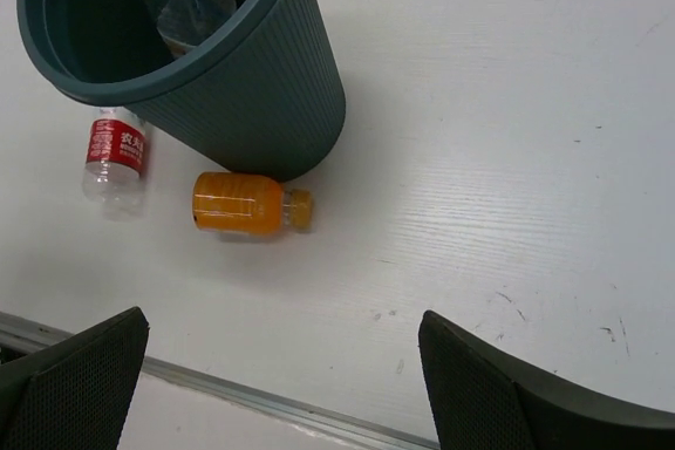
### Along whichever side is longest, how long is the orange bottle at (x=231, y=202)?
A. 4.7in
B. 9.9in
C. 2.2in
A. 4.7in

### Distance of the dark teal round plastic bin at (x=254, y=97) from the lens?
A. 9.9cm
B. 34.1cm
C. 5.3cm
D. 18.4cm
B. 34.1cm

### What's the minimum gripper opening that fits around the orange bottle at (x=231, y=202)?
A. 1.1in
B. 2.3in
B. 2.3in

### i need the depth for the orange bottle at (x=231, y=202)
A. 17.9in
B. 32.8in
A. 17.9in

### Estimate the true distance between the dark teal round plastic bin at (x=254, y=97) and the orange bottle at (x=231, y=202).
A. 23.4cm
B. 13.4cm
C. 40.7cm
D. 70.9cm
B. 13.4cm

